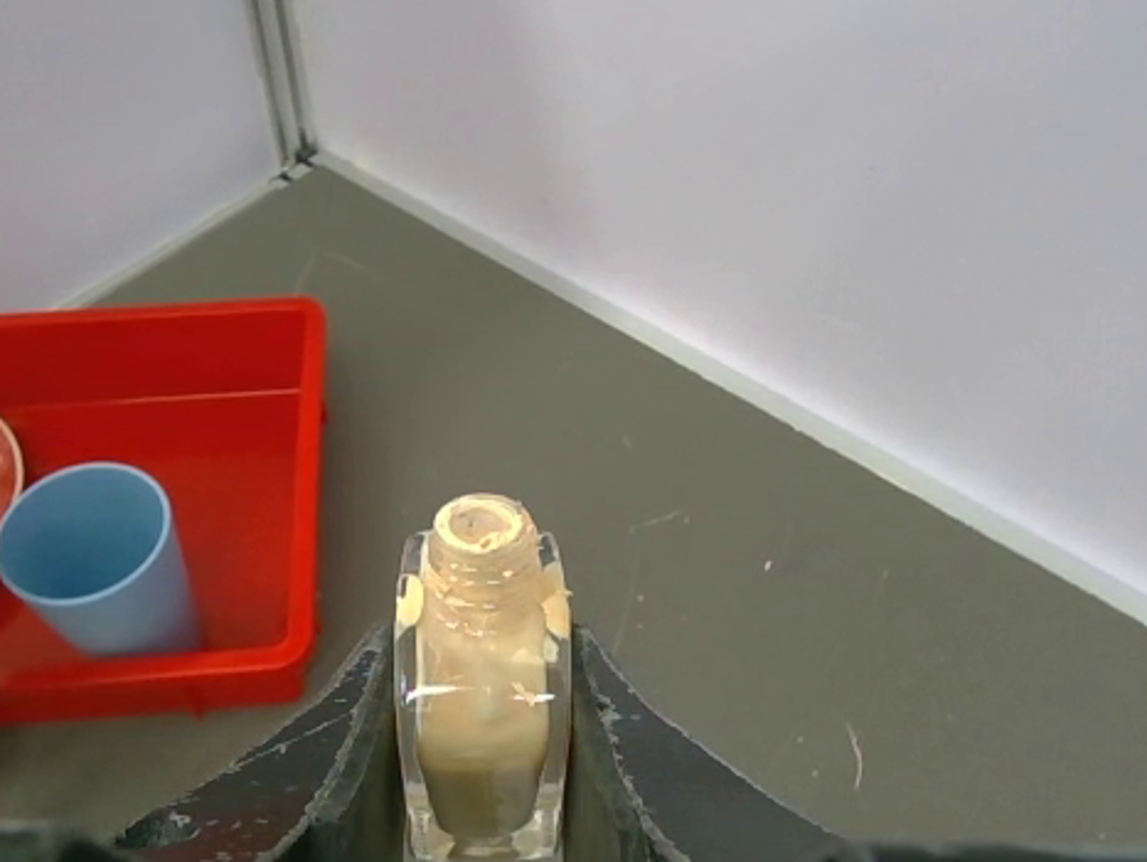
(1) Pulling a string tight with the blue cup as the anchor and the bottle at column 483, row 602 as the far end, which way does it stretch in the image, left or right?
Solution: Right
(2) If the blue cup were spun around to face directly toward the bottle at column 483, row 602, which side of the picture would it be facing, right or left?
Solution: Right
(3) Which direction should the bottle at column 483, row 602 be pushed, toward the camera or away from the camera, so it ends up the same distance from the lens as the blue cup?
Solution: Away from the camera
(4) If a lidar swept both from the same distance, which of the blue cup or the bottle at column 483, row 602 would it hit with fewer beams?
Solution: The bottle
(5) Is the part of the red tray at column 200, row 395 lost if only the right half of the frame is kept?
Solution: Yes
(6) Suppose the blue cup and the bottle at column 483, row 602 traded containers that were each made to measure. Which would end up with spare room, the bottle at column 483, row 602 or the blue cup?
Solution: The bottle
